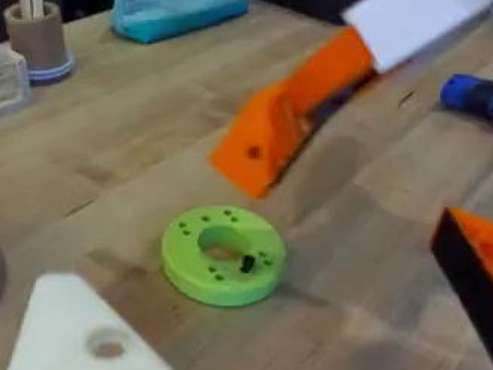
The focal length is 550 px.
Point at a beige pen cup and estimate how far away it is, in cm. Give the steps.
Position in the image: (35, 33)
Opposite edges: (10, 41), (62, 32)
Apparent size = √((62 − 10)² + (41 − 32)²) = 53 px
Actual size ≈ 5.5 cm
Depth = focal length × actual size / apparent size = 550 × 5.5 / 53 = 57.1 cm
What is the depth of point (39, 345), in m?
0.115
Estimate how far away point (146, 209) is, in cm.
44.6
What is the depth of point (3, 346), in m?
0.337
